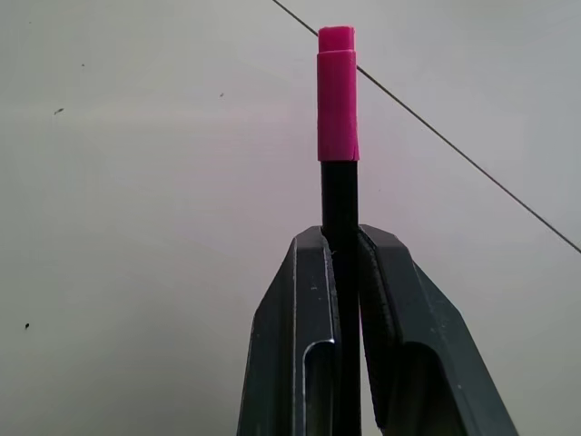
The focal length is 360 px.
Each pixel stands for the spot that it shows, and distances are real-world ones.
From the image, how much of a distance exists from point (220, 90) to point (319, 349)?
0.511ft

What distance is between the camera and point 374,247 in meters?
0.077

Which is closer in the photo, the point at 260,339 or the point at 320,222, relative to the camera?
the point at 260,339

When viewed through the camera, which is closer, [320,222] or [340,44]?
[340,44]

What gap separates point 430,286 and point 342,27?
2.46 inches

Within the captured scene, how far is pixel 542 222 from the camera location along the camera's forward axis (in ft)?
0.605

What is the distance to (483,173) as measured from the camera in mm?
188

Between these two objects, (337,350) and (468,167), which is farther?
(468,167)

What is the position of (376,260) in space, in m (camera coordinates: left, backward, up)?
(-0.019, -0.074, -0.009)

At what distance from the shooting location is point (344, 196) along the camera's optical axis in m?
0.088

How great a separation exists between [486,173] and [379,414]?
6.32 inches

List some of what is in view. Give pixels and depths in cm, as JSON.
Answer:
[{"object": "bright pink cap", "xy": [336, 95], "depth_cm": 8.6}, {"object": "thin black marker", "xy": [338, 194], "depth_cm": 8.8}]

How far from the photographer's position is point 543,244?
18.0 centimetres

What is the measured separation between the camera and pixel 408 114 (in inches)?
7.60

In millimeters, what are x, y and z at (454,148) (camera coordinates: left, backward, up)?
(-91, -192, 37)

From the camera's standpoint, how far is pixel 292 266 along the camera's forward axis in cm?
7.3

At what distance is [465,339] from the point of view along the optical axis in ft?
0.198
